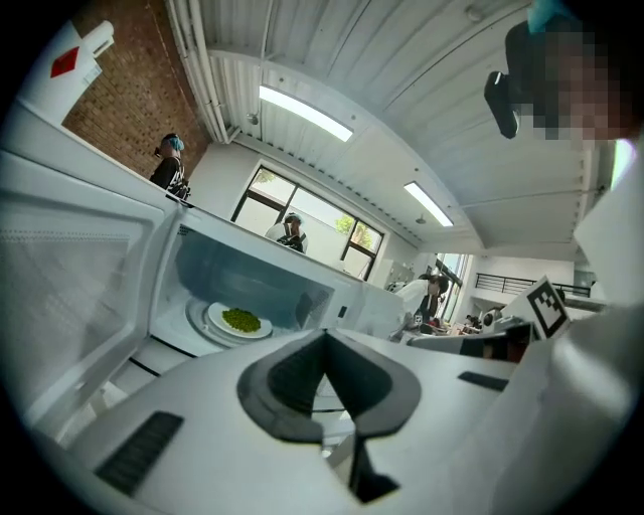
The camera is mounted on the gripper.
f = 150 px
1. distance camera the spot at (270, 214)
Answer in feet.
about 9.3 feet
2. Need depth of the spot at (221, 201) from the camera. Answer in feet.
about 7.8 feet
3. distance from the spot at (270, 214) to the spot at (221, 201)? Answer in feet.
about 3.1 feet
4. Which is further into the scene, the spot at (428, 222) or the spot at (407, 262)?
the spot at (407, 262)
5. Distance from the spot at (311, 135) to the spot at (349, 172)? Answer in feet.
about 3.0 feet
